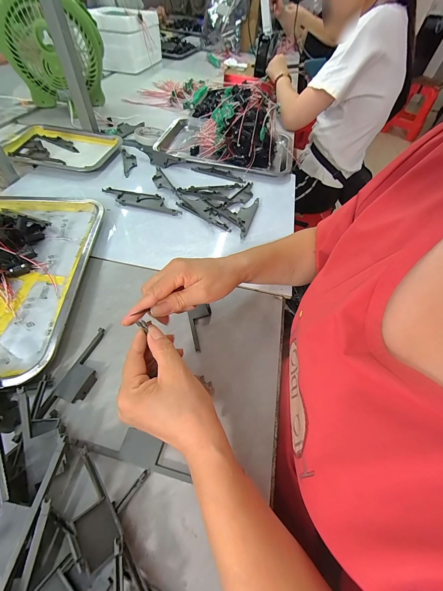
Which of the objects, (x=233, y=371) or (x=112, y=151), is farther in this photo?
(x=112, y=151)

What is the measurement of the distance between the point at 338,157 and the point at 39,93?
98.4cm

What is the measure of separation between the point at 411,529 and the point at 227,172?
0.646 meters

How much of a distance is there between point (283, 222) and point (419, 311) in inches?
14.73

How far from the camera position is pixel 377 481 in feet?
0.461

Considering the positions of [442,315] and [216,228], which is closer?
[442,315]

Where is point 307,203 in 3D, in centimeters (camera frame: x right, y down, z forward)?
(36.5, -39.3, 103.5)

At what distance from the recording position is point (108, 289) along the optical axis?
37.5 cm

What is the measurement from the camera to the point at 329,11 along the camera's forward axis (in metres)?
0.969

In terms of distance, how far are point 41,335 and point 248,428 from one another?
289 mm

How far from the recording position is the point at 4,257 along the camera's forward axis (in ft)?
1.173

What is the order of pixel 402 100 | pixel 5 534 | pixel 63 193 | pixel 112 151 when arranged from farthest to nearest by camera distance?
pixel 402 100 → pixel 112 151 → pixel 63 193 → pixel 5 534

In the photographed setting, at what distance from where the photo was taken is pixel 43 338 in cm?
31.9

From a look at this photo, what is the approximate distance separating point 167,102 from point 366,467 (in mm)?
1122

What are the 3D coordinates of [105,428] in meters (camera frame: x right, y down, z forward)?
(-0.128, 0.147, 0.268)

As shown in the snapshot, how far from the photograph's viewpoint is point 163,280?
257 millimetres

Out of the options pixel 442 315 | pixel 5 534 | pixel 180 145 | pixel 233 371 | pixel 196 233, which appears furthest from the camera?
pixel 180 145

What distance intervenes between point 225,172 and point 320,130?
56.6 cm

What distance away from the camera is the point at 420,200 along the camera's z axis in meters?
0.187

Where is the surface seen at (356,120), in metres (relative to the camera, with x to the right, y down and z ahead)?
(0.453, -0.588, 0.815)

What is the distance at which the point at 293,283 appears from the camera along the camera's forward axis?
1.264ft

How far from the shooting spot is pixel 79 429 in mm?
265

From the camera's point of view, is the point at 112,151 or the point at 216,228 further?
the point at 112,151
